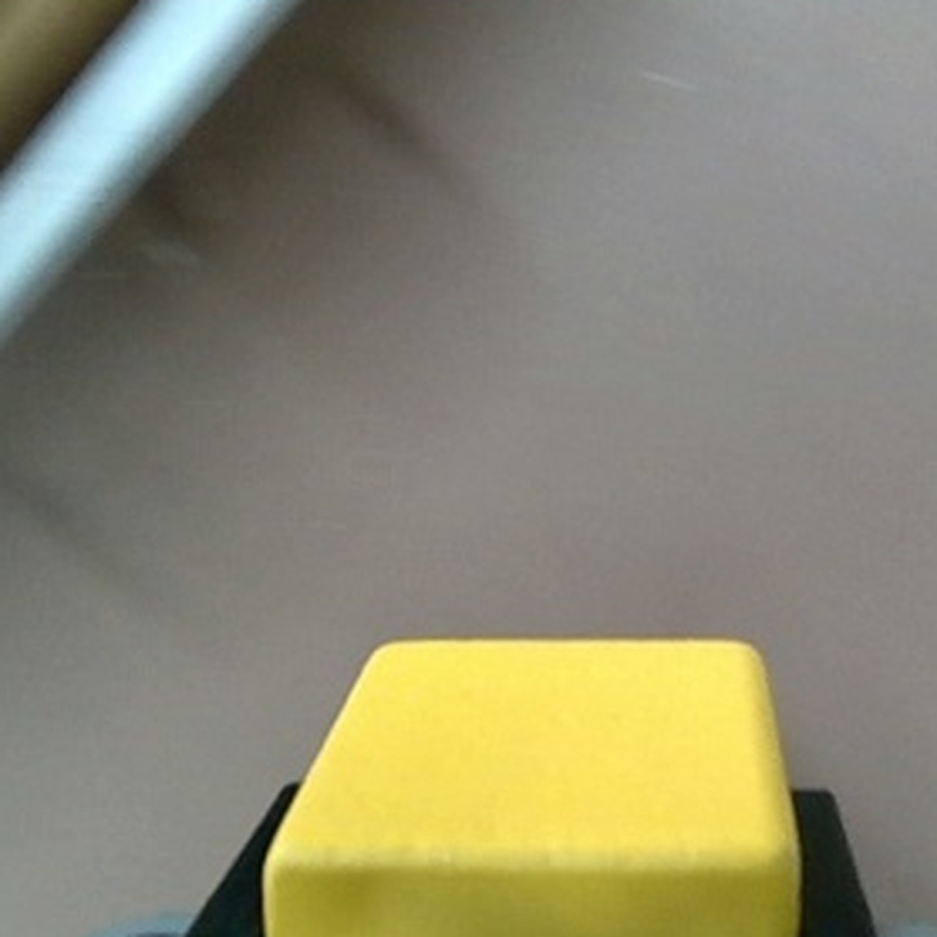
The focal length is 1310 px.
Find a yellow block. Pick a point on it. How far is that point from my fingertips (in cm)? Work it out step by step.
Where the fingertips would meet: pixel (566, 861), depth ≈ 16.4 cm
Yellow block: pixel (534, 878), depth ≈ 12.0 cm
Ahead = object depth - fingertip depth = 12.0 - 16.4 = -4.4 cm
Right of the fingertips ≈ 0.0 cm
Down from the fingertips ≈ -1.4 cm
Straight-line distance = √(ahead² + right² + down²) = √((-4.4)² + 0.0² + (-1.4)²) = 4.6 cm
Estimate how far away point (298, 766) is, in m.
0.419
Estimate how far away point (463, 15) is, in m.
0.399
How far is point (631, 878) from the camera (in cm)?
12.0
